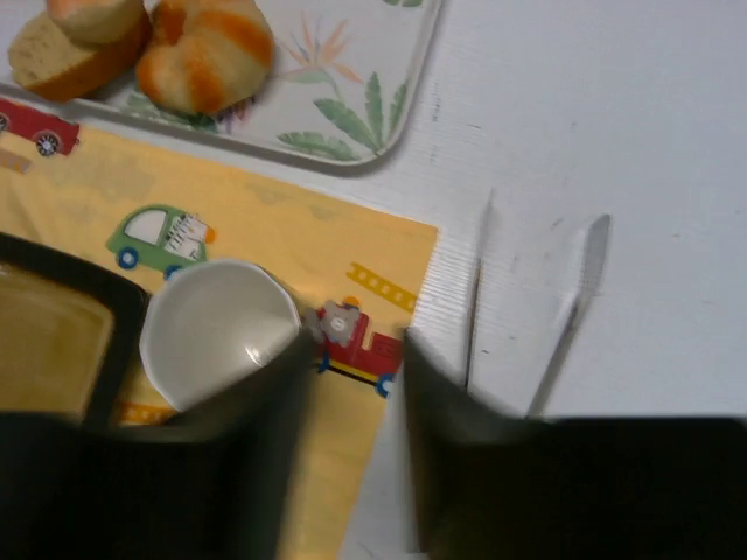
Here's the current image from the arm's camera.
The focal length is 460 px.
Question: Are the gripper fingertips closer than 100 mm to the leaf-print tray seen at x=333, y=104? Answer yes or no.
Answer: no

